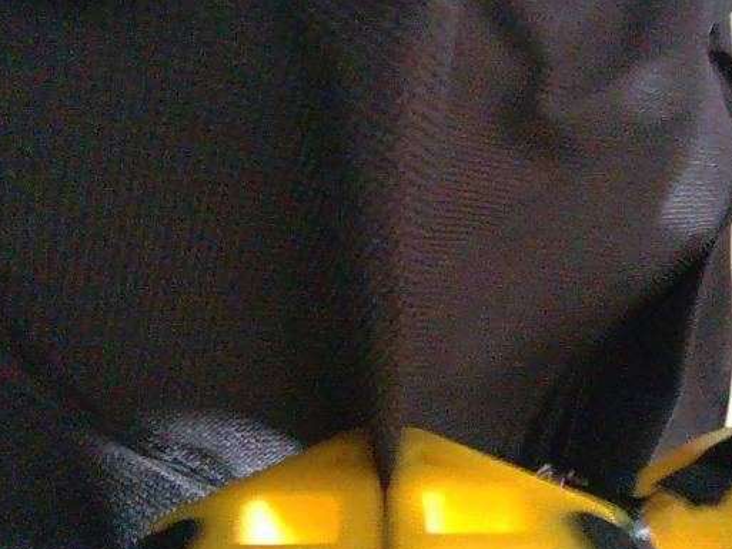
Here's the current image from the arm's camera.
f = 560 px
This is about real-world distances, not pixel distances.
spatial distance pixel (347,532) to pixel (52,505):
0.052 m
pixel (337,245) distance to camera:
0.093 m
pixel (24,310) distance to camera:
0.079 m
distance between pixel (77,424) and pixel (24,310):
0.019 m
farther object (pixel (377,201) | pixel (347,532)):
Pixel (377,201)
viewer distance to pixel (92,30):
0.073 m
camera depth of pixel (77,424):
0.086 m
